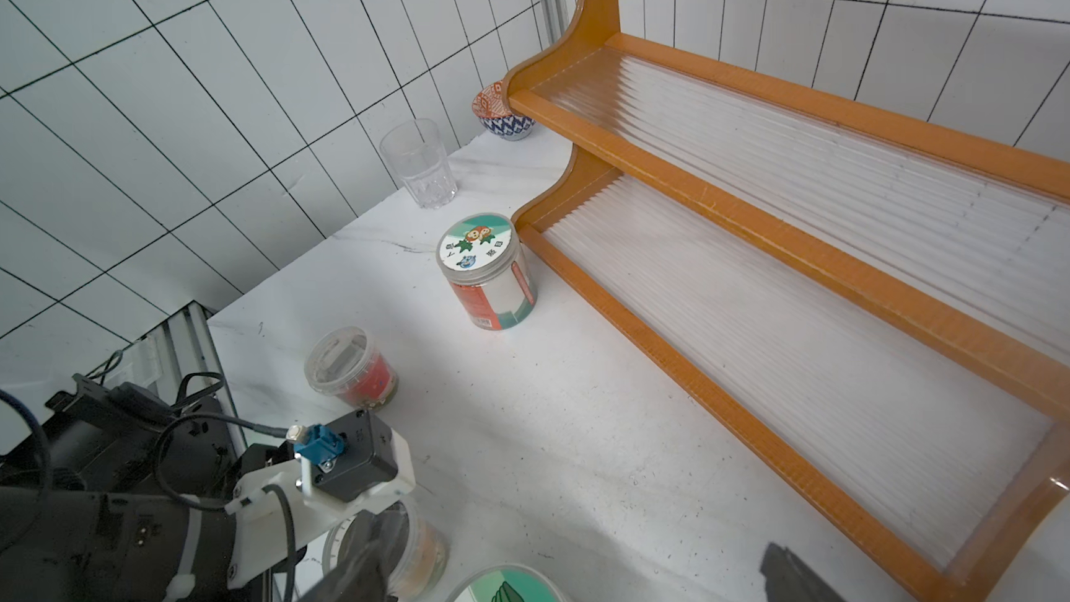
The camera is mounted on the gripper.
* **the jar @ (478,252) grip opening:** 0.08 meters
